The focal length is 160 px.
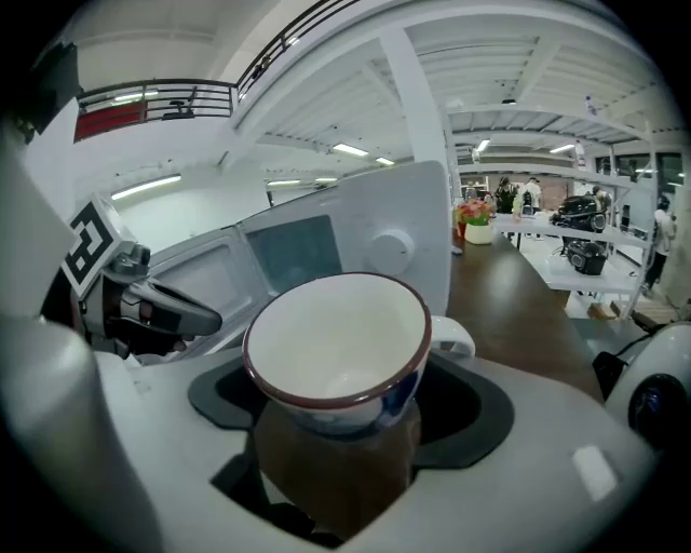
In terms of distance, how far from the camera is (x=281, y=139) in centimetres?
235.7

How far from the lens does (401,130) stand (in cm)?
282.9

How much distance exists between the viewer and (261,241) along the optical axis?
362mm

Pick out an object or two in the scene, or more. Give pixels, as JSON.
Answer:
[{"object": "cup", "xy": [336, 345]}]

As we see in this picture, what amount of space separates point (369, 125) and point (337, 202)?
146.14 inches

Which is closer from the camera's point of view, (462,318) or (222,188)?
(462,318)

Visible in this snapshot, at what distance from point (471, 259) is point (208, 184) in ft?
13.220

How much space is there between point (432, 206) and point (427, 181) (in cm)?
1.9

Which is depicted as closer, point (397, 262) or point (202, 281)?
point (397, 262)

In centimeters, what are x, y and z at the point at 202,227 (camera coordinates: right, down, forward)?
(-269.5, -84.6, 245.6)

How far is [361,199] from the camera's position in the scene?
0.451 ft

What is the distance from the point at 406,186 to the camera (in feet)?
0.366

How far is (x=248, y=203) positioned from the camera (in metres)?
3.186

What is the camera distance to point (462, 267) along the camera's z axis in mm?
421

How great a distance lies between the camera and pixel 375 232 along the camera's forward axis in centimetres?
14.4

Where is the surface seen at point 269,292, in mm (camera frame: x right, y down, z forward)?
(-202, 54, 413)

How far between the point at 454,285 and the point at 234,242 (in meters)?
0.530

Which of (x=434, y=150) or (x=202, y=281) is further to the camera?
(x=434, y=150)
